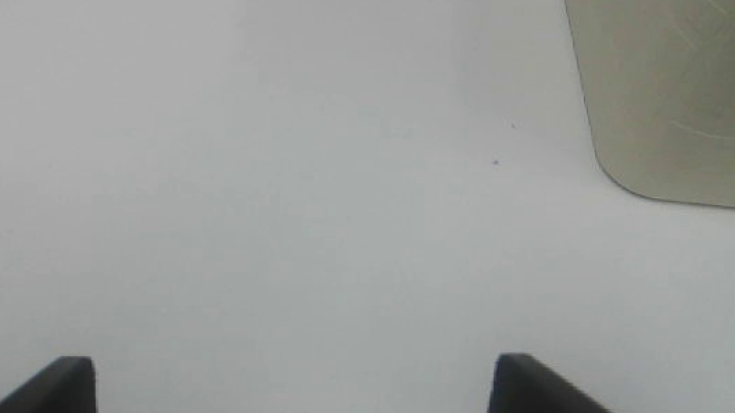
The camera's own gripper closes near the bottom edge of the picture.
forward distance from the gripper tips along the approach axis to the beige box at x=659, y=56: 0.260 m
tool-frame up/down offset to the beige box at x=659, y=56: Up: 0.026 m
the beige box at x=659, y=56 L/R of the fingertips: Right
